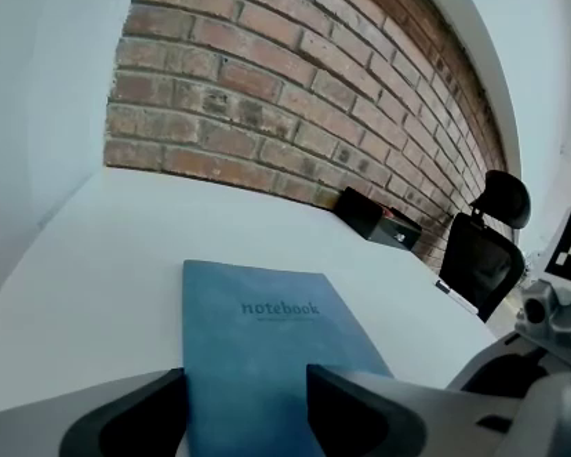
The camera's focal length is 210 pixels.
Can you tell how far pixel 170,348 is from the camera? About 9.7 cm
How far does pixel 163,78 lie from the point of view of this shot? About 28.7 cm
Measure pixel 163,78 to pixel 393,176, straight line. About 64.8 cm
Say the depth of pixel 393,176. About 64.6 cm
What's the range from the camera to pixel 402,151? About 61.2 cm
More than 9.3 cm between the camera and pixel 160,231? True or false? True
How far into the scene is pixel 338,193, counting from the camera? About 58.0 cm
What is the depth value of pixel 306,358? About 11.1 cm
